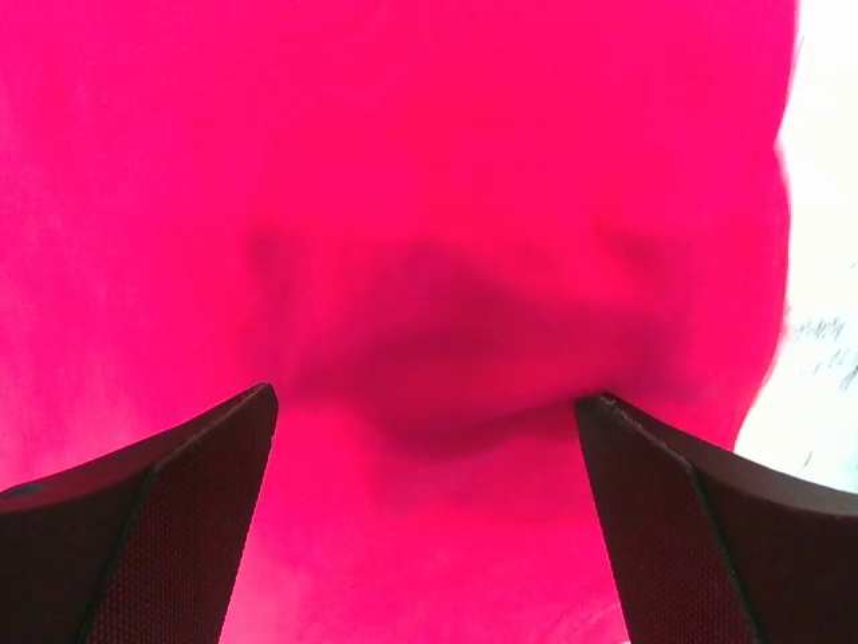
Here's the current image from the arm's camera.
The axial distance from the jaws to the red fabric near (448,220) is 0.9 in.
